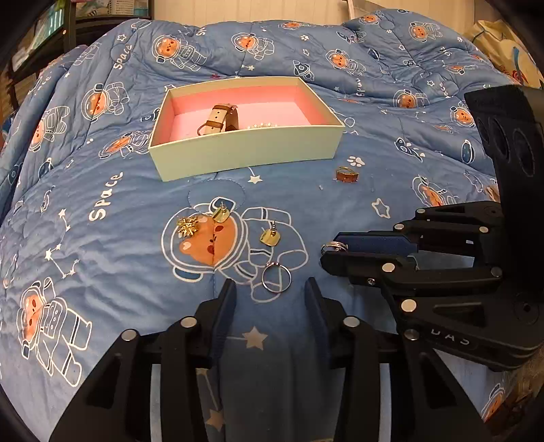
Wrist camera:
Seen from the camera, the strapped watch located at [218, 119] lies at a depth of 17.5 centimetres.
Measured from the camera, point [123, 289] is 11.2 centimetres away.
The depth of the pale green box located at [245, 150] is 19.1 centimetres.
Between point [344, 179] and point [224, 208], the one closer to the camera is point [224, 208].
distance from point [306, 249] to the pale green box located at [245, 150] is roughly 11.3 centimetres
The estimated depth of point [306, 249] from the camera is 14.6 centimetres.
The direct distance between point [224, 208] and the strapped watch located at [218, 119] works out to 8.8 centimetres.
